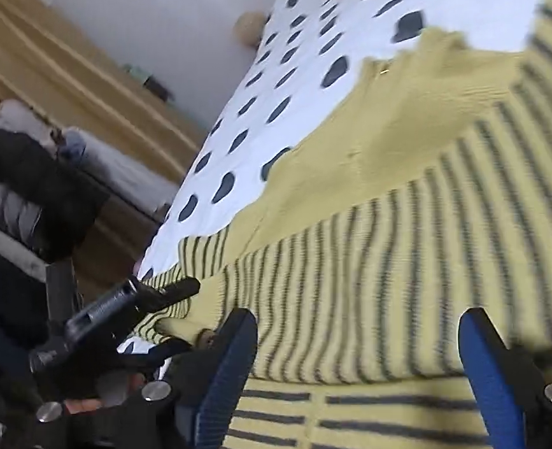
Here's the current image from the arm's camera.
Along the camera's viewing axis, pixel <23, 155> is 120 centimeters out.
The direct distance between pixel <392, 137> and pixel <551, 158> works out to 13 centimeters.
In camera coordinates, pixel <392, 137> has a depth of 27 centimeters.
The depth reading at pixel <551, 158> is 16 centimeters.
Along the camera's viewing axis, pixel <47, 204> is 125 centimeters out.
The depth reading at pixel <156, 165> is 202 centimeters.
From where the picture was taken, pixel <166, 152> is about 207 centimeters away.
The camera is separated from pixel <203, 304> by 41 centimeters.
